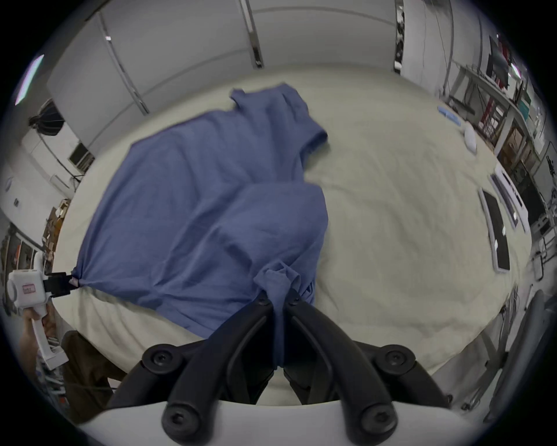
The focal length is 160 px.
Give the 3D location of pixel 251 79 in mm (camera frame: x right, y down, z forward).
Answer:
(-113, -606, 516)

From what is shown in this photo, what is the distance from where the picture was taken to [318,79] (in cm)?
42.1

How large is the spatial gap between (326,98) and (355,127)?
0.154m

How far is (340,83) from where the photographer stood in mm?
392

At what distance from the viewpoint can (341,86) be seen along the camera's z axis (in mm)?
377

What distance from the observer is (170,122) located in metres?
0.437

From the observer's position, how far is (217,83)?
598 millimetres

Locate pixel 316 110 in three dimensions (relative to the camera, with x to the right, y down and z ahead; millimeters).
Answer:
(85, -253, 307)

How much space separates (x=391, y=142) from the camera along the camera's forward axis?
0.241m

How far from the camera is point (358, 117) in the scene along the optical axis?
28.2 cm

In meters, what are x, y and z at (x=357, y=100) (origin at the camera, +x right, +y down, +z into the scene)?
(0.208, -0.322, 0.322)

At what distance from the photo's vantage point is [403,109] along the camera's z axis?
0.300 meters

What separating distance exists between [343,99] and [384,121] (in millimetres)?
129

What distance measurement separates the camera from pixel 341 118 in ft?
0.930
